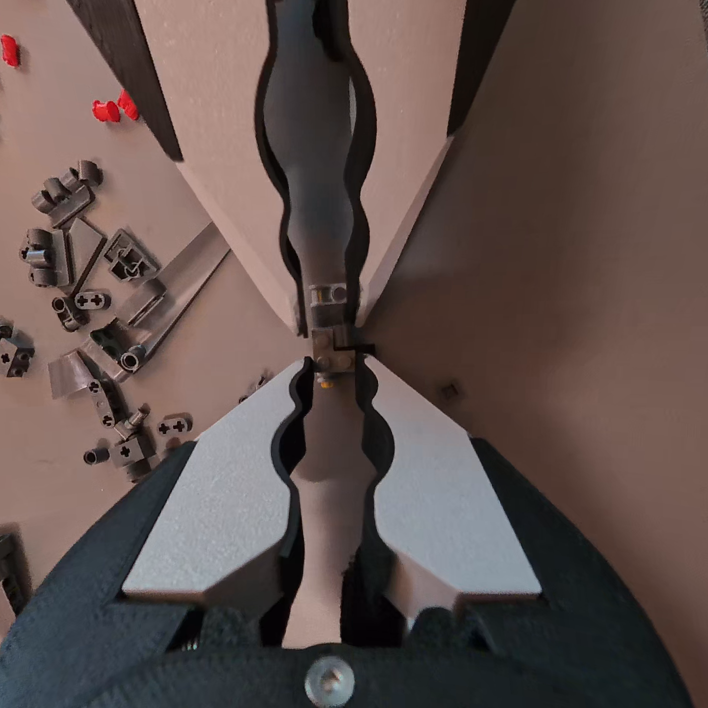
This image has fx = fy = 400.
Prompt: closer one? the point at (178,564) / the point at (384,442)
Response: The point at (178,564)

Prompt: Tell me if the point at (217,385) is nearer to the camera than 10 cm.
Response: Nope

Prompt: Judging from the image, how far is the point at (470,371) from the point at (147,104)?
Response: Roughly 12.7 cm

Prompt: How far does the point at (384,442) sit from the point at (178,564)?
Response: Roughly 5.2 cm

